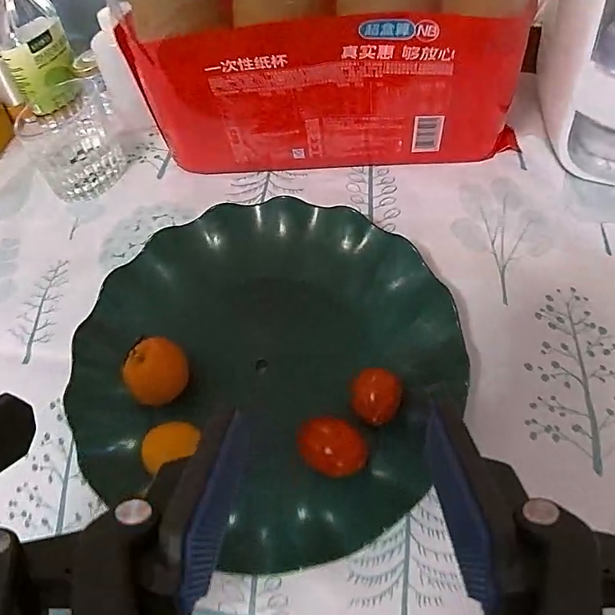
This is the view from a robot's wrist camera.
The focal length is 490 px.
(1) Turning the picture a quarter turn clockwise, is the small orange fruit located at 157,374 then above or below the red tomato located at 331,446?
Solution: Above
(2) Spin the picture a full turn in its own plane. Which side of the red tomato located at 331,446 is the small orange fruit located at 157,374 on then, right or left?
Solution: Left
